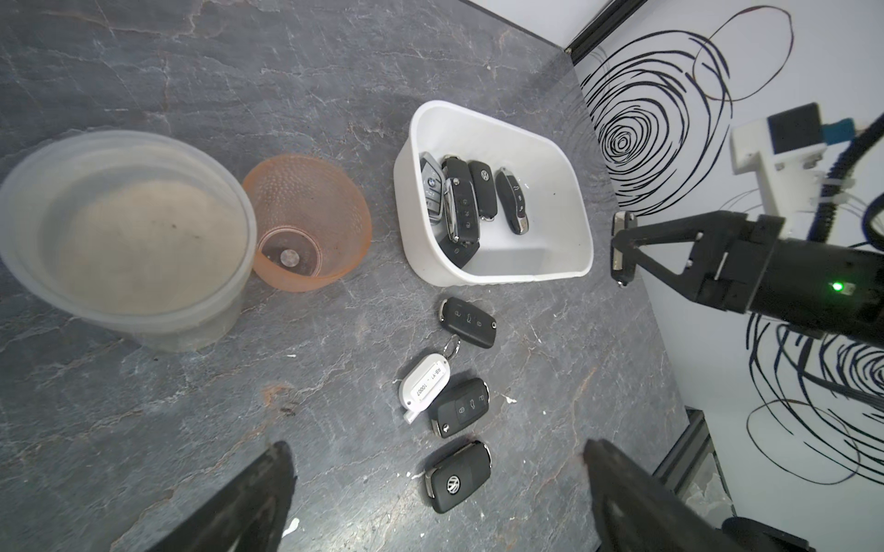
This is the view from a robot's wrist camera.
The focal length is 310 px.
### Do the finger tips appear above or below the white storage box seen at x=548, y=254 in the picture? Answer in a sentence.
In the picture, the finger tips are below the white storage box seen at x=548, y=254.

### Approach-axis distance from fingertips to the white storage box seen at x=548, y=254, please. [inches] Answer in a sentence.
Along the gripper's pointing direction, the white storage box lies ahead of the fingertips by 12.9 inches.

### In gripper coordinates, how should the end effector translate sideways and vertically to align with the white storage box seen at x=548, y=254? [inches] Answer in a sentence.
To line the gripper up with the white storage box seen at x=548, y=254 in its own frame, it should move 5.9 inches right and 2.9 inches down.

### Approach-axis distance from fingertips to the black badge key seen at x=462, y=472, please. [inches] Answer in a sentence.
Along the gripper's pointing direction, the black badge key seen at x=462, y=472 lies ahead of the fingertips by 4.1 inches.

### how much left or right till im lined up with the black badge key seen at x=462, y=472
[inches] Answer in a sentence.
Measured left/right from the fingertips, the black badge key seen at x=462, y=472 sits 0.8 inches right.

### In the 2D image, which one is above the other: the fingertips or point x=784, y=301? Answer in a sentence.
In the 2D image, point x=784, y=301 is above the fingertips.

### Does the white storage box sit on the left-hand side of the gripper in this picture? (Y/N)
N.

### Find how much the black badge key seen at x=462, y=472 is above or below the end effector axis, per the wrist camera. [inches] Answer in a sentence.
Viewed through the wrist-mounted camera, the black badge key seen at x=462, y=472 is displaced vertically from the gripper's boresight by 6.7 inches down.

